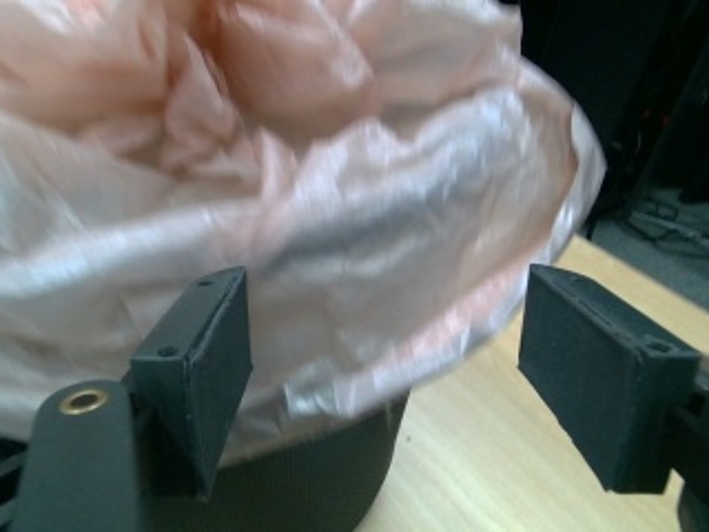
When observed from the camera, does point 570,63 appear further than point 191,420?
Yes

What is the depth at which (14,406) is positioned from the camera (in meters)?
0.127

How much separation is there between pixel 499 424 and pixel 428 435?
60 millimetres

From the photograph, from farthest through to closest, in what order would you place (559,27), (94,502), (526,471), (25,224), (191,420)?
(559,27) → (526,471) → (25,224) → (191,420) → (94,502)

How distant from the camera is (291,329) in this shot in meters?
0.145

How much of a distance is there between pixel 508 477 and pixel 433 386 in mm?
90

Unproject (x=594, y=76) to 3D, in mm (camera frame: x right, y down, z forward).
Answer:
(733, -579, 1483)

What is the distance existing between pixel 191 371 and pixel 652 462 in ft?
0.227

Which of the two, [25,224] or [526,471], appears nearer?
[25,224]

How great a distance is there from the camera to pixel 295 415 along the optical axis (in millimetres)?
154

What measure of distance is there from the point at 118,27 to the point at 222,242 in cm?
7.2

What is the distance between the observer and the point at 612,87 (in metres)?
1.478

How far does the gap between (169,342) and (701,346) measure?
548mm

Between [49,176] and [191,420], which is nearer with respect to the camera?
[191,420]

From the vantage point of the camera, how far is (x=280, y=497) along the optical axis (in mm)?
248

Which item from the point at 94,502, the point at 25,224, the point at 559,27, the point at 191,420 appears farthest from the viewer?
the point at 559,27

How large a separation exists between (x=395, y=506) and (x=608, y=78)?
1.544 m

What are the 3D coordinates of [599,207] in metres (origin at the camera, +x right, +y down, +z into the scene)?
(0.889, -0.214, 1.770)

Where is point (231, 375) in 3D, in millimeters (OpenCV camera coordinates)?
(-22, 20, 87)

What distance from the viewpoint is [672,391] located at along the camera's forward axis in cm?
6.9

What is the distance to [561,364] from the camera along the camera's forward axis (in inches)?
3.51

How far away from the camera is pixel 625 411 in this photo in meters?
0.072

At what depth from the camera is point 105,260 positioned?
0.365 feet
